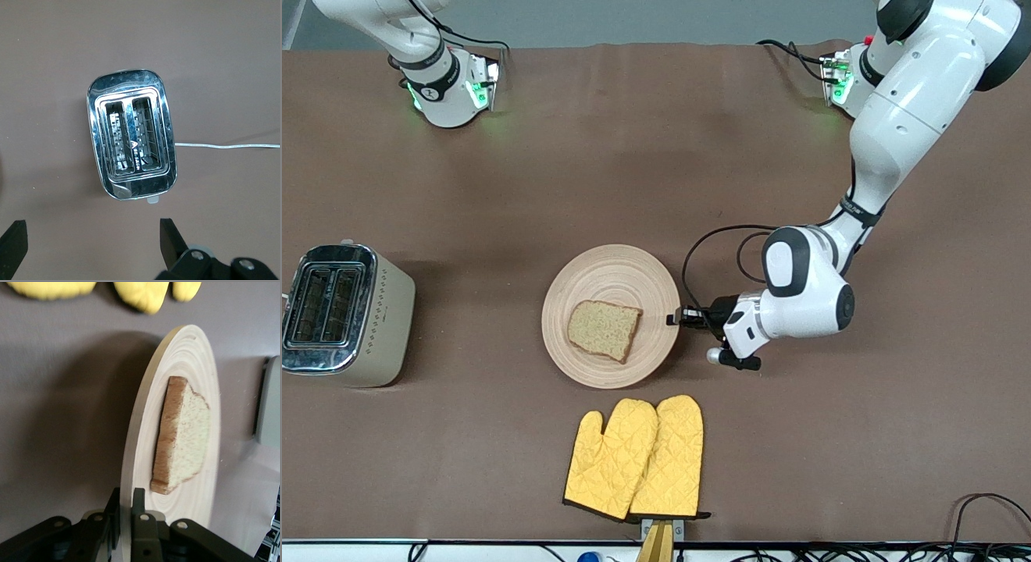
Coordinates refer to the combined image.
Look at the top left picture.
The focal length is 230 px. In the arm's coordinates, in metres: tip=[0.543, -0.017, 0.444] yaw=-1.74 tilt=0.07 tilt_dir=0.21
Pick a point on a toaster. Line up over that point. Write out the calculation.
Toaster: at (132, 143)
Going straight down, the gripper lands at: (105, 165)
Gap right in the image: about 0.051 m
Gap up in the image: about 0.041 m
Image right, in the arm's axes = (cos(yaw), sin(yaw)) = (cos(-1.74), sin(-1.74)) = (-0.168, -0.986)
Image up, in the arm's axes = (-sin(yaw), cos(yaw)) = (0.986, -0.168)
Move = gap right * image right + gap up * image up = 0.051 * (-0.168, -0.986) + 0.041 * (0.986, -0.168) = (0.032, -0.057) m
New position = tip + move = (0.543, -0.017) + (0.032, -0.057) = (0.575, -0.074) m
Length of the move = sqrt(0.032^2 + (-0.057)^2) = 0.065 m
Already lined up (within 0.02 m)? 0.065 >= 0.02, so no
